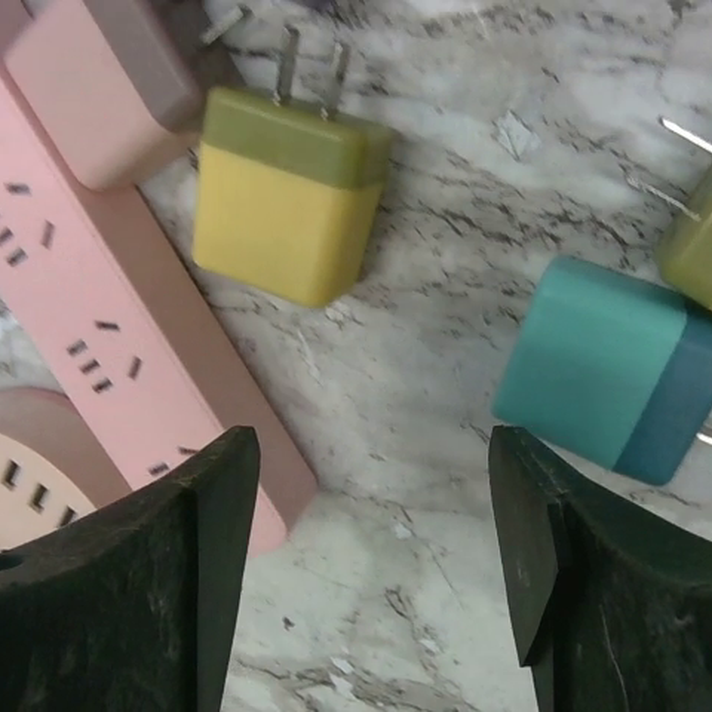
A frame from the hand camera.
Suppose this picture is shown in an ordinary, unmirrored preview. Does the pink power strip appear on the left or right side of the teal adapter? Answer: left
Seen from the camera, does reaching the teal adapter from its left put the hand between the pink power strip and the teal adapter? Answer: yes
